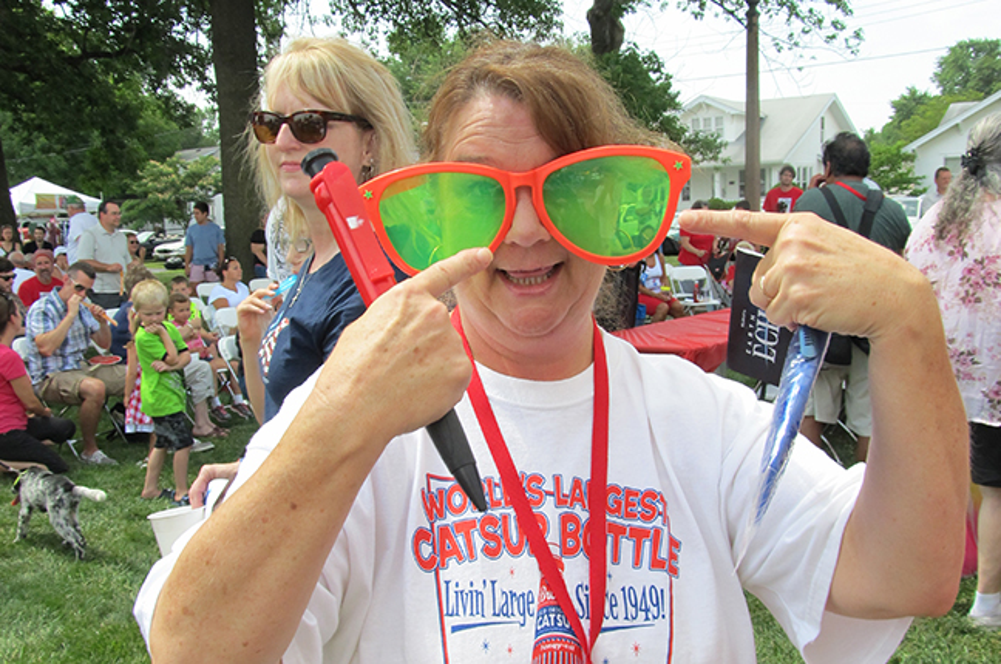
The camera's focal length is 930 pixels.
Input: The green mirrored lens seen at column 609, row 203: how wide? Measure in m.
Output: around 0.103 meters
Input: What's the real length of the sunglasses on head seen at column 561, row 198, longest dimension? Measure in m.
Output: around 0.254 meters
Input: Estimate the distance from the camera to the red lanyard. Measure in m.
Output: around 0.763 meters
